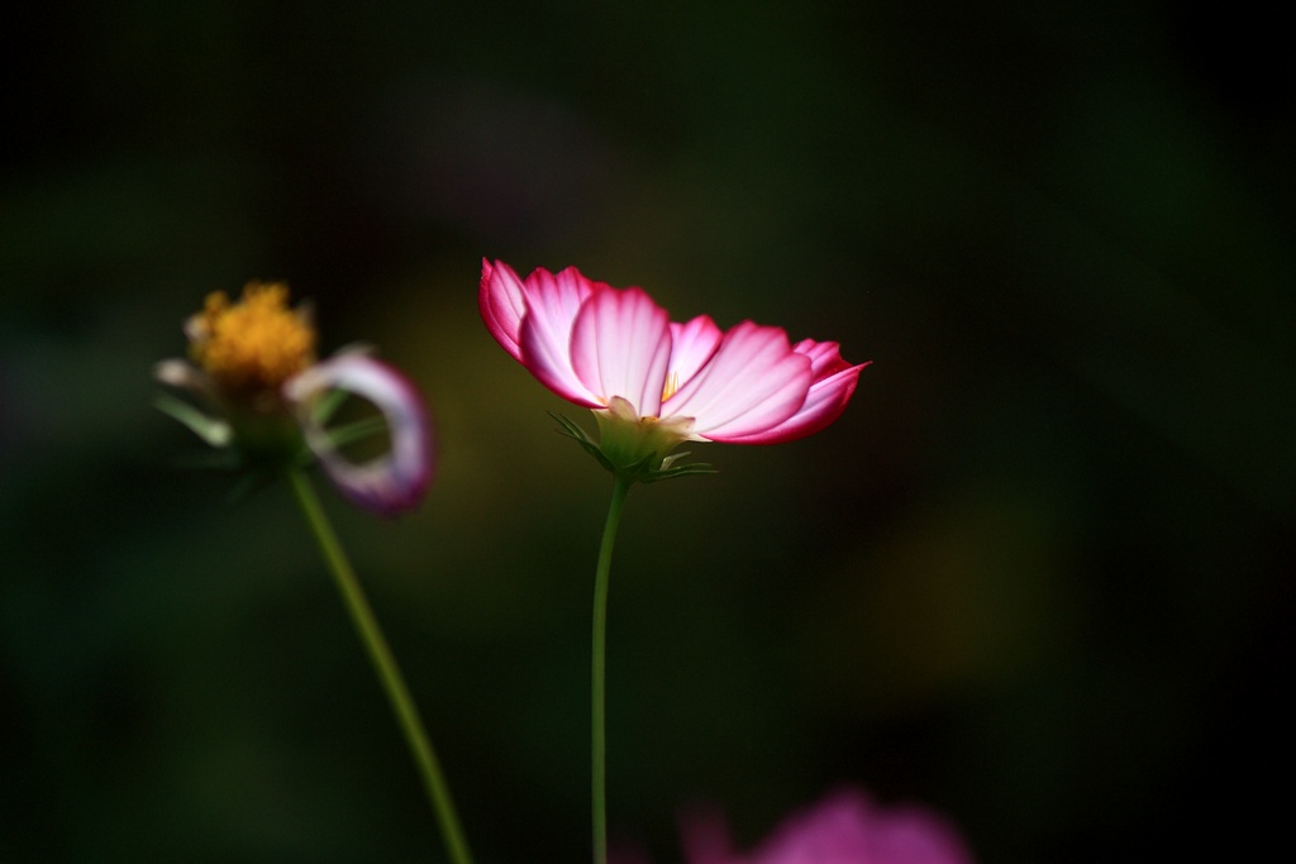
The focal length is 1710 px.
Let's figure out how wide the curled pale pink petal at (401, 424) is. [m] 0.016
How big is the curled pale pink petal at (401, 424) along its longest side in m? 0.022
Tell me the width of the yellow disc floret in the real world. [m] 0.017
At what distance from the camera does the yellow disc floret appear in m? 0.239
